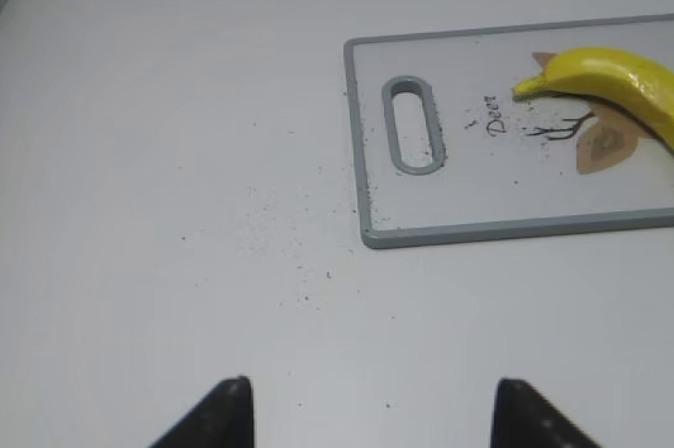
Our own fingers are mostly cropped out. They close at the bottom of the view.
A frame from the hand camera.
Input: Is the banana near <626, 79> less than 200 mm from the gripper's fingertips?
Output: no
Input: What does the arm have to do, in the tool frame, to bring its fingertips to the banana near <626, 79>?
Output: right: 188 mm, up: 36 mm, forward: 372 mm
